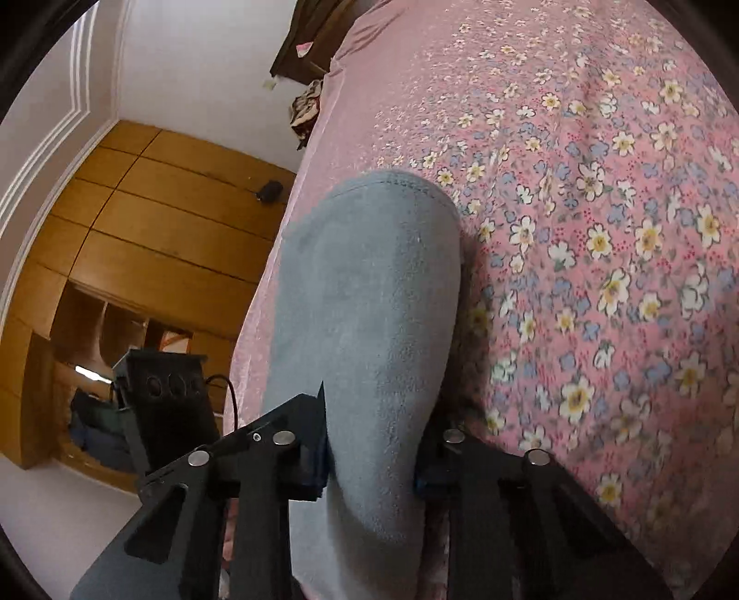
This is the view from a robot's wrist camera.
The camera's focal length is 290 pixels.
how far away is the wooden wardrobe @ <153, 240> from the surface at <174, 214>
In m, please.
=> 0.32 metres
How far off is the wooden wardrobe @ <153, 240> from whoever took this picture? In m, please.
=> 1.79 metres
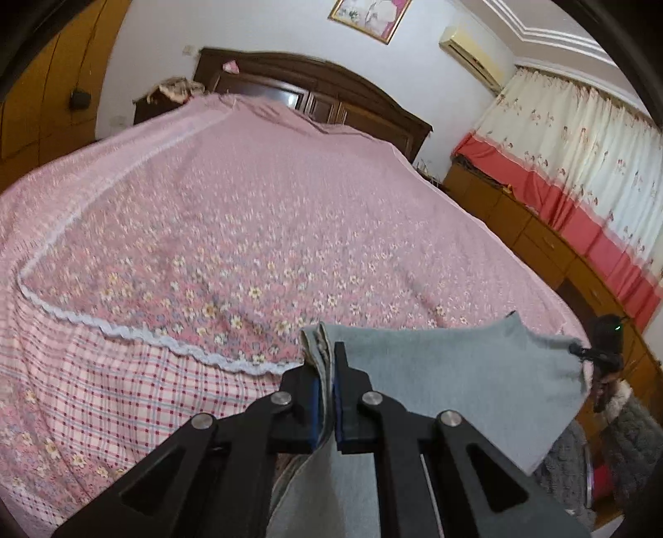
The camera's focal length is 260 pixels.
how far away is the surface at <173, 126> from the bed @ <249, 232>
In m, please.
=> 0.65 metres
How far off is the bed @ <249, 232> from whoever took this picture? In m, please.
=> 0.28 metres
